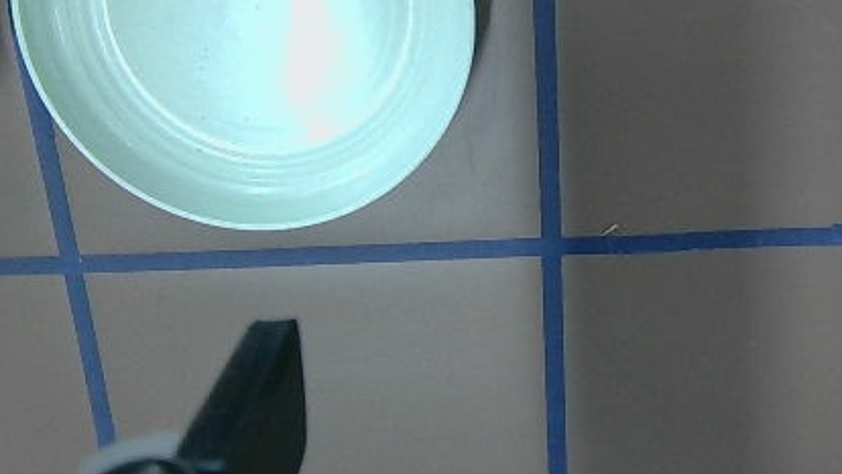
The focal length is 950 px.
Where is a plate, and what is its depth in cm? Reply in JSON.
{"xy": [243, 5], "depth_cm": 42.6}
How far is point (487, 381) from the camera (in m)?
0.493
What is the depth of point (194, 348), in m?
0.489
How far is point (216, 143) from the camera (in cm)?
44.5
